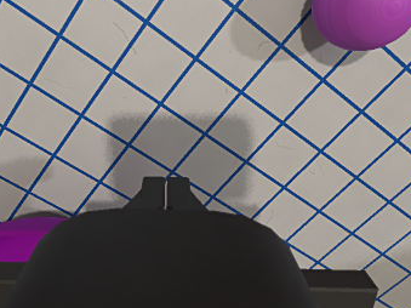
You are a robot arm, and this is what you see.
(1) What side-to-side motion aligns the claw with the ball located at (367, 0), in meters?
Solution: Taken left-right from the claw, the ball located at (367, 0) is located 0.073 m right.
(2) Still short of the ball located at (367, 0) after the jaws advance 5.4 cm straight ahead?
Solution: No
